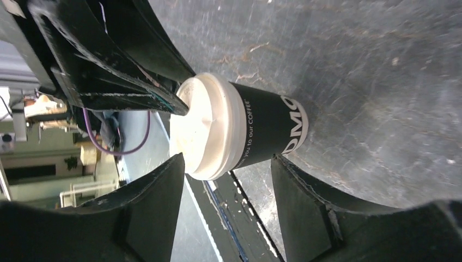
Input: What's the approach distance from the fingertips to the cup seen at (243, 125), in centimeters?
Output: That'd be 2.8 centimetres.
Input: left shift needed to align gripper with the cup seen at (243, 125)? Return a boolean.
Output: false
